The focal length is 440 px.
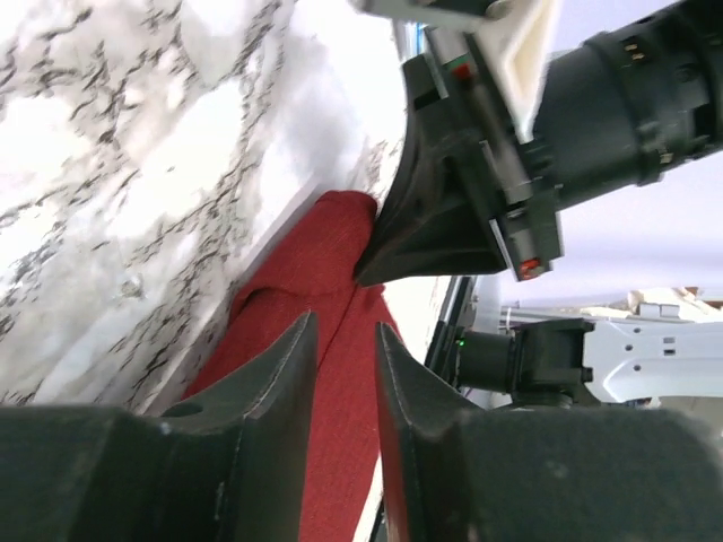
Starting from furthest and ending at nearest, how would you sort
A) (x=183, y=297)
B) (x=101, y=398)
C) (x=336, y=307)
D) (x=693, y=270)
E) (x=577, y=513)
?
(x=693, y=270)
(x=336, y=307)
(x=183, y=297)
(x=101, y=398)
(x=577, y=513)

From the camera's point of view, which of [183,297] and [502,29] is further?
[183,297]

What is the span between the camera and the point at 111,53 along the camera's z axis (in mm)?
119

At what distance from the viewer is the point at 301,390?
103mm

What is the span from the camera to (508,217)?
0.563ft

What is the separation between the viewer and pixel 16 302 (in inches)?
4.02

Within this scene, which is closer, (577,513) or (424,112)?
(577,513)

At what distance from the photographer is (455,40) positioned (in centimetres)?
15.5

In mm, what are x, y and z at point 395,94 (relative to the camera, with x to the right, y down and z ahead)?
(22, -126, 304)

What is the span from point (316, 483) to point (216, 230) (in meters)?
0.140

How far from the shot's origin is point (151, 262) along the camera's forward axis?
0.135 meters

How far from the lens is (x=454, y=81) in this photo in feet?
0.483

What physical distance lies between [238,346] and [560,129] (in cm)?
13.7

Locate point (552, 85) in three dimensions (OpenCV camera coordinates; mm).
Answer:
(67, -68, 156)

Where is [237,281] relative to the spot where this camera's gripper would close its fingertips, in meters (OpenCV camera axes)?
(-0.043, -0.017, 0.022)

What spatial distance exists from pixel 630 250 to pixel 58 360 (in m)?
0.788

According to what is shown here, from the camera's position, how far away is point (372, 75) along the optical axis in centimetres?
26.6

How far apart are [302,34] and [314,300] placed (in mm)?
120

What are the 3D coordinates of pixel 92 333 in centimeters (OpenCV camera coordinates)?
(-7.4, 1.6, 11.9)

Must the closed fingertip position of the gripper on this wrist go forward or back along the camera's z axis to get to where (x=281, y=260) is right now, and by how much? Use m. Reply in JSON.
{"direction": "forward", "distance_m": 0.031}

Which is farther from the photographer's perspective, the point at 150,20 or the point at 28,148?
the point at 150,20

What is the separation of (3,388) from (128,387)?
0.033 meters

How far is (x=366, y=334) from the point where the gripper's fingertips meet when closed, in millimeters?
114

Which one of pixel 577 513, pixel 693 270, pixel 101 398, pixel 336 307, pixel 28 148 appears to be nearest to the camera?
pixel 577 513

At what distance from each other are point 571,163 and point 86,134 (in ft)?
0.500

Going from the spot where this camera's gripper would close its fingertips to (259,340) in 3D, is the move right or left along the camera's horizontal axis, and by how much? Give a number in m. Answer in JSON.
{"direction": "left", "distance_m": 0.033}

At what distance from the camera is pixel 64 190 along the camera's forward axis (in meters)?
0.110
